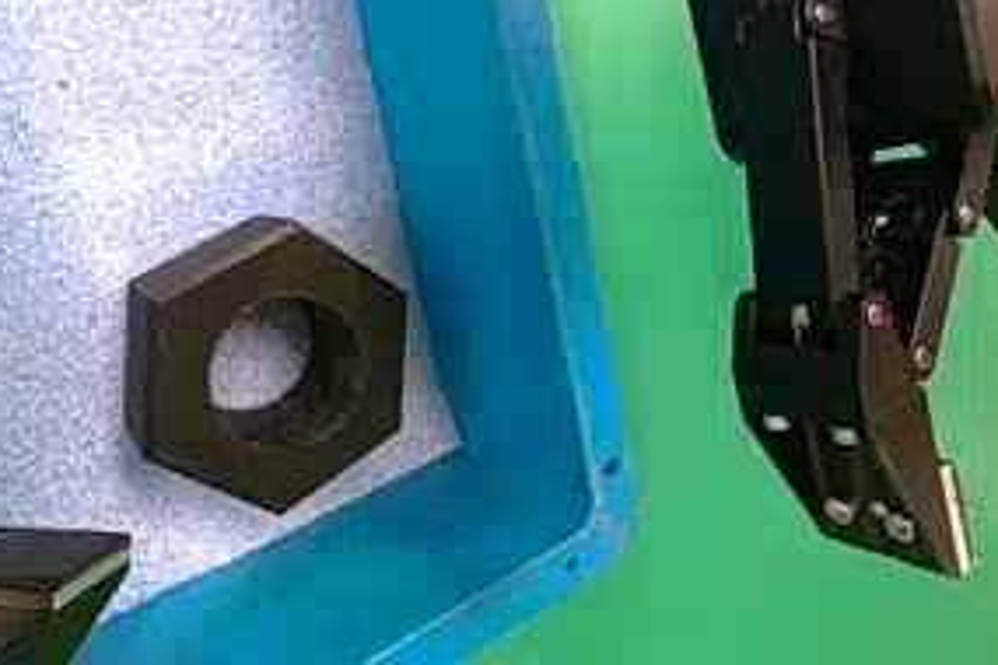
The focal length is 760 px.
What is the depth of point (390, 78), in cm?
29.4
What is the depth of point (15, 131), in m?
0.241
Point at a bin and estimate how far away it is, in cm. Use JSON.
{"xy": [551, 260], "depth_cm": 25.1}
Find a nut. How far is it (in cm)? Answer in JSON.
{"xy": [173, 365], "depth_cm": 22.8}
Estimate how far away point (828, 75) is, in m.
0.122
